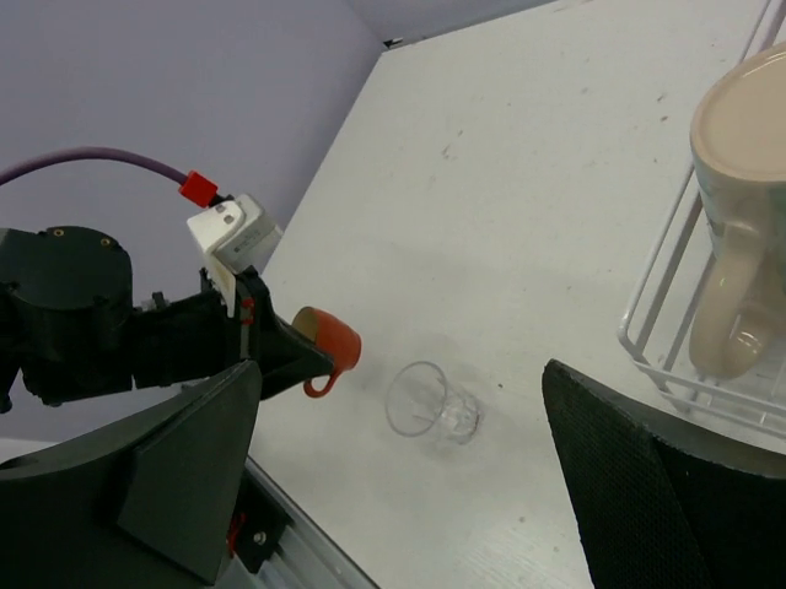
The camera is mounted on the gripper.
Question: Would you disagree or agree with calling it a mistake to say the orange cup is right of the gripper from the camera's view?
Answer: agree

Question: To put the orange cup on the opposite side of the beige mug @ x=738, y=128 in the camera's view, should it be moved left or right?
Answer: right

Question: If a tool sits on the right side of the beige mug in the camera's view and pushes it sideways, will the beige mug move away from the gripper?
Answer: no

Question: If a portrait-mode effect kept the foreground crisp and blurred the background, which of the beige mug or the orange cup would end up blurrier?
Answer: the orange cup

